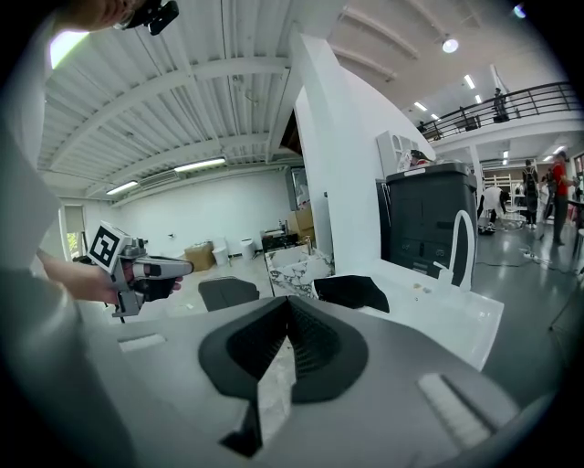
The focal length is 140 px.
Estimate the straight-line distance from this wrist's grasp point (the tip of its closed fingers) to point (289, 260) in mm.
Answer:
1313

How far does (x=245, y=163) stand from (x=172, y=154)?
1953 mm

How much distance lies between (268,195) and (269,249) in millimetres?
2540

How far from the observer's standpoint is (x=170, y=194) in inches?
133.63

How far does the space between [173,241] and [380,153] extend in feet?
18.34

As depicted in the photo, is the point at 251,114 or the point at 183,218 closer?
the point at 251,114

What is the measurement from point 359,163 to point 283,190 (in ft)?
11.52

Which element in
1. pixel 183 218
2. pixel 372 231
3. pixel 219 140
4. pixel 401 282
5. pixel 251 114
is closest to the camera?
pixel 401 282

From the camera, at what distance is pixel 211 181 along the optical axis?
3.65 metres

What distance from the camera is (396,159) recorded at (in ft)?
5.48

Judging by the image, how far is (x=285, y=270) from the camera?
93.9 centimetres

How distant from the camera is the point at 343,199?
0.76 metres

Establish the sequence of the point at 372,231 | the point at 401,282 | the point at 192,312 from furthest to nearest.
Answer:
the point at 192,312 > the point at 372,231 > the point at 401,282

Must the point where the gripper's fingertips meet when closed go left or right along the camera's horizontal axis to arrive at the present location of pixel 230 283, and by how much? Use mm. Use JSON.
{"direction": "left", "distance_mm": 389}

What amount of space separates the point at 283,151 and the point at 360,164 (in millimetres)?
2824

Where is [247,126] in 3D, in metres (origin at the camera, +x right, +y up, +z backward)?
(-0.766, 1.950, -2.200)

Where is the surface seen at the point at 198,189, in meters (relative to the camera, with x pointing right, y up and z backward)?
(-2.659, 1.189, -3.588)

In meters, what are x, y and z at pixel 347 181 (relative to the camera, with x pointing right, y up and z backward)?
(0.327, 0.269, -0.709)

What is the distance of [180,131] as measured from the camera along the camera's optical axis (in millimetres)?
1752

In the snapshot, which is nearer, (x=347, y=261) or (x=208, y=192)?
(x=347, y=261)

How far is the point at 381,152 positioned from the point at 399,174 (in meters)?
1.76

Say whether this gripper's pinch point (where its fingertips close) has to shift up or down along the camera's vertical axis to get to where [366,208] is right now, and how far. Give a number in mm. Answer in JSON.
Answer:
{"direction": "up", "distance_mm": 178}

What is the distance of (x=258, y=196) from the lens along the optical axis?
395.3 cm

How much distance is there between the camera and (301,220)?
1.83 metres

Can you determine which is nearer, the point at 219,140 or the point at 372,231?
the point at 372,231

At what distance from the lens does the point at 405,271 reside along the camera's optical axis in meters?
0.58

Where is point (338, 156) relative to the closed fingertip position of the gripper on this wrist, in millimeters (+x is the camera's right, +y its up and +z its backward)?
(288, 466, -596)
